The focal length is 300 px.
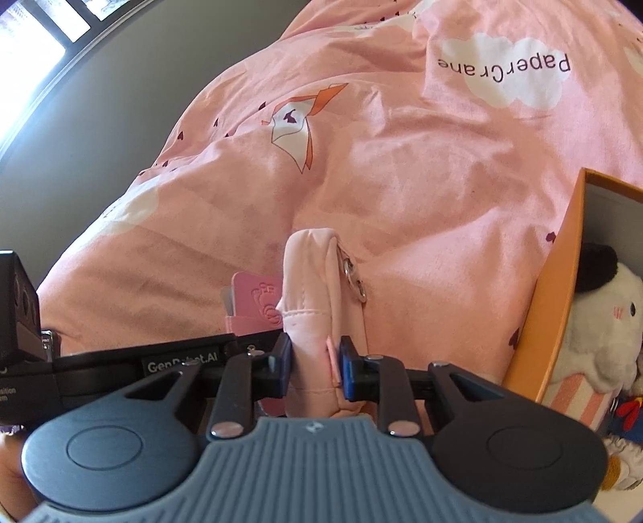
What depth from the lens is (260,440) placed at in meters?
0.05

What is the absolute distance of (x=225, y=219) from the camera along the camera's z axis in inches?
9.58

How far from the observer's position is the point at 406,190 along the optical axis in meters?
0.24

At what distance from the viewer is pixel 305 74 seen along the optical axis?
12.65 inches

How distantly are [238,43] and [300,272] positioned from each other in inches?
59.00

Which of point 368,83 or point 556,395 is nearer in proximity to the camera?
point 556,395

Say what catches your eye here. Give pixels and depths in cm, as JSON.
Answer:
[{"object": "pouch", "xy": [318, 298], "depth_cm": 14.1}]

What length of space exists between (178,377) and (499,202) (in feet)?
0.80

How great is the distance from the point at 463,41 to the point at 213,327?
1.358ft

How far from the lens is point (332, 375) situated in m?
0.13

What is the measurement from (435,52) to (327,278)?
32.1cm

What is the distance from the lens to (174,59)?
3.124ft

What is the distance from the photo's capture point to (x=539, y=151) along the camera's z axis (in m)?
0.22

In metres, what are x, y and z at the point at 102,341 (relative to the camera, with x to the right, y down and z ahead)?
(-0.176, 0.056, 0.200)

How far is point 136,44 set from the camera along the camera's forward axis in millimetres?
796

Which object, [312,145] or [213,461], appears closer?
[213,461]

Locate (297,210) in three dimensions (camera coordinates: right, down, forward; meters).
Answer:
(-0.017, -0.056, 0.266)

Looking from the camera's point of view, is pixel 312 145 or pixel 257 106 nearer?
pixel 312 145
